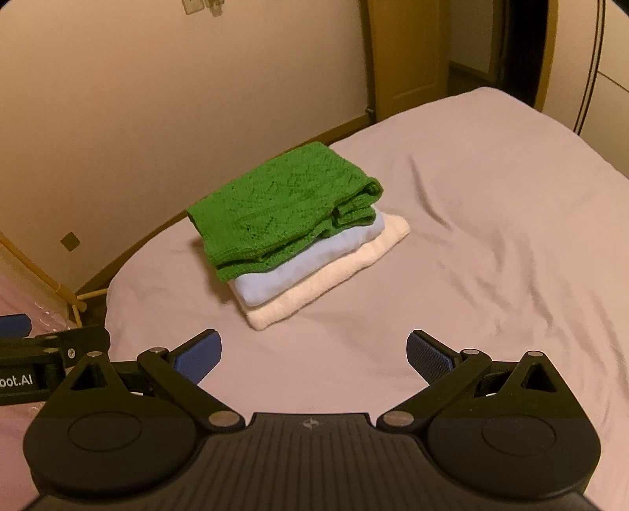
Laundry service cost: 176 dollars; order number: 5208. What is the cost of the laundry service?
176 dollars
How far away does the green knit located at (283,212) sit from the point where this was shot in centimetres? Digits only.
44.1
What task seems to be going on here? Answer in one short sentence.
A robot seems to be folding or stacking cloth items on a bed.
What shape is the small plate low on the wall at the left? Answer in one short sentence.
It looks square, turned like a diamond in this view.
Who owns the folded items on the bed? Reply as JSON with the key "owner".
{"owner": "can't tell from the photo"}
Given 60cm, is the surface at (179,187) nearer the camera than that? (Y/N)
N
